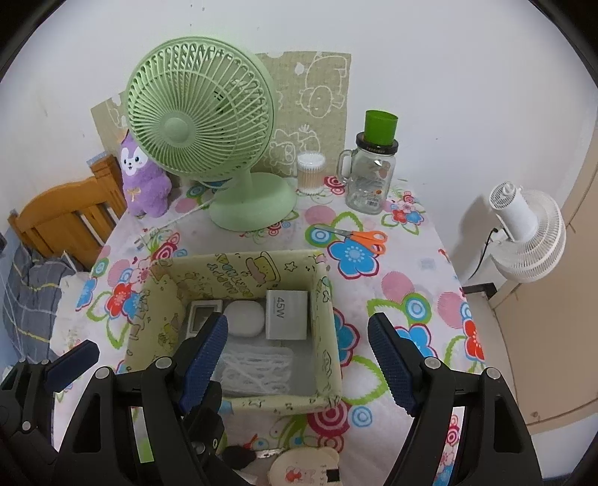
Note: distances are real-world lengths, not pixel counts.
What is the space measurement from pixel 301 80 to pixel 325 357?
17.73 inches

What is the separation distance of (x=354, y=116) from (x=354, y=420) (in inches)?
20.35

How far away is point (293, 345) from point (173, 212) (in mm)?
383

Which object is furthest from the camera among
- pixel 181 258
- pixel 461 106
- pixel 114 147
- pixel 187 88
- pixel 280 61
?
pixel 114 147

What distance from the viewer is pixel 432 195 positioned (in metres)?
0.56

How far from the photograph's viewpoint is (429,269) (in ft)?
1.10

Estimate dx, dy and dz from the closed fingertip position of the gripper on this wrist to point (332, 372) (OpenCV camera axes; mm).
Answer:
(26, 53, 31)

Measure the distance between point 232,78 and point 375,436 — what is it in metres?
0.41

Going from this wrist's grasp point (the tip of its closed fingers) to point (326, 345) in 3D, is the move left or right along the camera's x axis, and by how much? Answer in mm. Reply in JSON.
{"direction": "right", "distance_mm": 23}

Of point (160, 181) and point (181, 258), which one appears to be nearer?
point (181, 258)

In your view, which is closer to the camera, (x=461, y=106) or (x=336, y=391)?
(x=336, y=391)

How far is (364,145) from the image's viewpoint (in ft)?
1.06

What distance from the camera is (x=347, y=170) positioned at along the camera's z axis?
425mm

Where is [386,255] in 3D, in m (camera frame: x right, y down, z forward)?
(0.144, -0.001, 0.355)

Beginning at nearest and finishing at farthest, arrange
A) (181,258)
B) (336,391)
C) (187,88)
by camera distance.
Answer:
(336,391) → (187,88) → (181,258)

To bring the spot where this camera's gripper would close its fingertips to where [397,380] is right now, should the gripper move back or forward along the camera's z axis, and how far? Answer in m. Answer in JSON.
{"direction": "back", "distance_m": 0.052}

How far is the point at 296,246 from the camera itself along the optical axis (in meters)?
0.37

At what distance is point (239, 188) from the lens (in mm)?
400

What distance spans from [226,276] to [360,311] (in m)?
0.18

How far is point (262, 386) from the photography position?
0.21m

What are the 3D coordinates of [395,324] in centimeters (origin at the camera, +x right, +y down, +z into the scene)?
(13.1, 9.2, 28.0)

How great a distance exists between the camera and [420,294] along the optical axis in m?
0.31

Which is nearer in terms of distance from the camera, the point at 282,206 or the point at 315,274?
the point at 315,274

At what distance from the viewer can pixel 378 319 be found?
0.11 m

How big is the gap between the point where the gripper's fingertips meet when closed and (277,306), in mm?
124

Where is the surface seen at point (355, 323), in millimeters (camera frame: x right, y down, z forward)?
(75, 88, 285)

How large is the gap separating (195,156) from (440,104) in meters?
0.50
